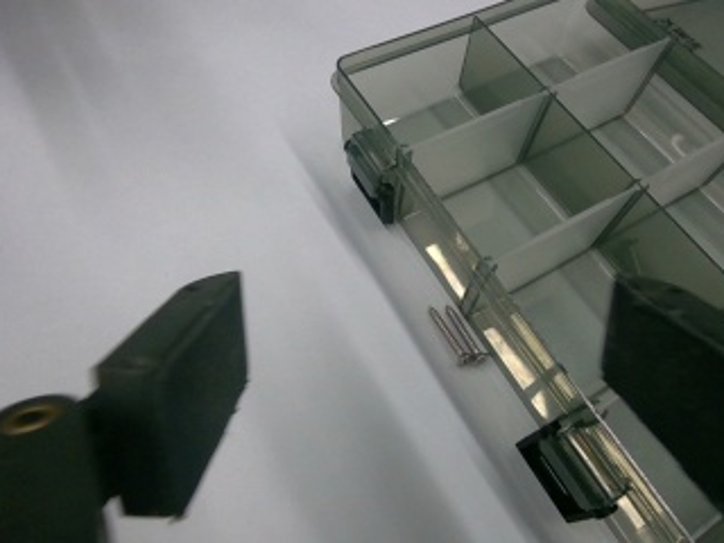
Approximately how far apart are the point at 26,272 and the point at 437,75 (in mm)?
181

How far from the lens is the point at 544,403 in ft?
0.482

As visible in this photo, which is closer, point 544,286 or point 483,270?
point 483,270

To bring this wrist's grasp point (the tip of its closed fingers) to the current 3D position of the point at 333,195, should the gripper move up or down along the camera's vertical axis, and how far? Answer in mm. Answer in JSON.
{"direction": "up", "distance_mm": 40}

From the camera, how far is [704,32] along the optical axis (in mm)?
247

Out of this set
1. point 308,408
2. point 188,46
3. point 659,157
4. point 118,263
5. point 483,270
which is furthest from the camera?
point 188,46

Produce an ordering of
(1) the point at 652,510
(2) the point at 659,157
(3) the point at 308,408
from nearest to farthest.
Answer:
(1) the point at 652,510
(3) the point at 308,408
(2) the point at 659,157

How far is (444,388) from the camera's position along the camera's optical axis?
0.551 feet

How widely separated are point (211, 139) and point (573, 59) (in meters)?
0.180

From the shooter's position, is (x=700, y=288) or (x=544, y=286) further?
(x=544, y=286)

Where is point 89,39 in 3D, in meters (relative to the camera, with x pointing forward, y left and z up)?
(0.246, 0.134, 0.114)

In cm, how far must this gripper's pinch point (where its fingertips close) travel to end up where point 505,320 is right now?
4.5

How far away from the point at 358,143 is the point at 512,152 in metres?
0.068

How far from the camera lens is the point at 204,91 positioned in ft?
0.757

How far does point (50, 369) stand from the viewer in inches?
6.69

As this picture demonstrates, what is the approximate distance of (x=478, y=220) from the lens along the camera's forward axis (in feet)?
0.650

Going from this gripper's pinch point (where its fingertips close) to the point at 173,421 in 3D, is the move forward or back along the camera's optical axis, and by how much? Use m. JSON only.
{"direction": "back", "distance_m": 0.046}

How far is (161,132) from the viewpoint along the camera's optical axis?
0.718ft

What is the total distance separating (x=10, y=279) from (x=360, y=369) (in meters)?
0.134

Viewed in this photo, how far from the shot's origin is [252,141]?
217mm

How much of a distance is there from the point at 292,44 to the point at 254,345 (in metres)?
0.157

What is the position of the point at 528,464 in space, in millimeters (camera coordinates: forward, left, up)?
(156, -54, -63)

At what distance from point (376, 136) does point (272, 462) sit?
113 millimetres

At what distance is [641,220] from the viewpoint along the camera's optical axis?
163 millimetres

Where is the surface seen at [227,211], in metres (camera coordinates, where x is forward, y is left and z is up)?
(0.200, 0.054, 0.024)

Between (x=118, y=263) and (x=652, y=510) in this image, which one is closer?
(x=652, y=510)

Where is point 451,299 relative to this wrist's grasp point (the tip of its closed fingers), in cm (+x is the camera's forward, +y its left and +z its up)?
(7.1, -2.0, -0.2)
